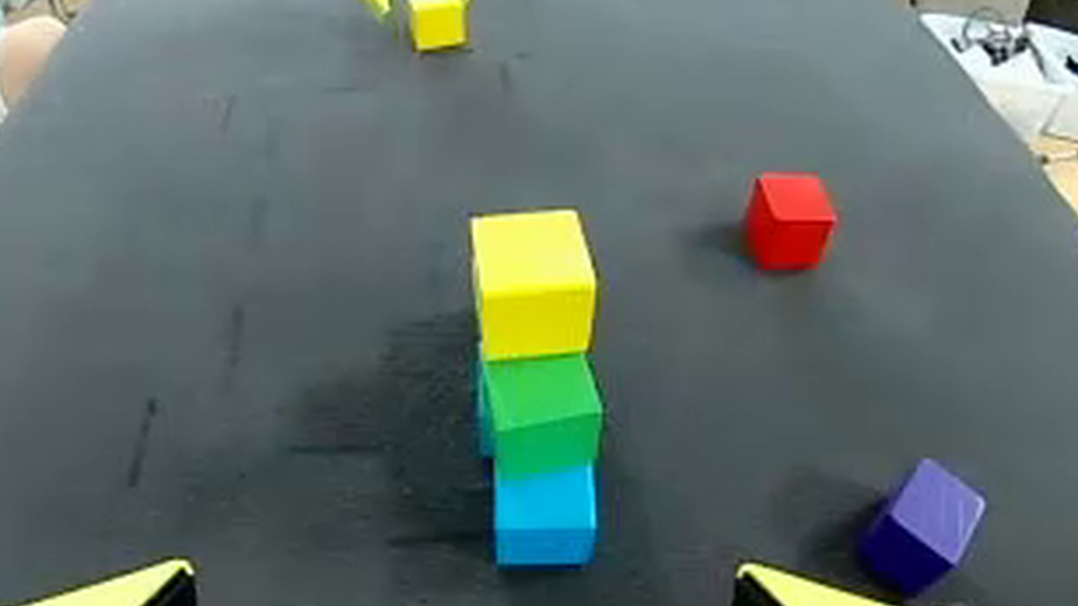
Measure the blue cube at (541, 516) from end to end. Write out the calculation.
Real span ≈ 3.0 cm
Edge pixels: (495, 516), (596, 516)
Span in pixels = 596 − 495 = 101 px
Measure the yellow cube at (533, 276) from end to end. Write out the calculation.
Real span ≈ 3.9 cm
Edge pixels: (529, 216), (540, 355)
Span in pixels = √((540 − 529)² + (355 − 216)²) = 139 px
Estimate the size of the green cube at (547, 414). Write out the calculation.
Real span ≈ 3.0 cm
Edge pixels: (493, 420), (601, 409)
Span in pixels = √((601 − 493)² + (420 − 409)²) = 109 px
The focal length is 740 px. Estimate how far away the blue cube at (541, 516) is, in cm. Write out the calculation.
Distance = focal length × real span ÷ span in pixels = 740 × 3.0 ÷ 101 = 22.0 cm
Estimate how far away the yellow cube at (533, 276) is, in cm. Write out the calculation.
Distance = focal length × real span ÷ span in pixels = 740 × 3.9 ÷ 139 = 20.8 cm
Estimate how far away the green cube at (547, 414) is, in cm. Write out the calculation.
Distance = focal length × real span ÷ span in pixels = 740 × 3.0 ÷ 109 = 20.4 cm
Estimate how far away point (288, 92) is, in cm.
41.8
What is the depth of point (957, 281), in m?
0.299
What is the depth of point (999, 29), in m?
1.544
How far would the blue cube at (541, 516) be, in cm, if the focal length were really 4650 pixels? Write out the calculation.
Distance = focal length × real span ÷ span in pixels = 4650 × 3.0 ÷ 101 = 138.1 cm
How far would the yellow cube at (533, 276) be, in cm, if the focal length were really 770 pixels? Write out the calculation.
Distance = focal length × real span ÷ span in pixels = 770 × 3.9 ÷ 139 = 21.6 cm
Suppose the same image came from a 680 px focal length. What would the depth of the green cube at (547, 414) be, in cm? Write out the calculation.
Distance = focal length × real span ÷ span in pixels = 680 × 3.0 ÷ 109 = 18.7 cm
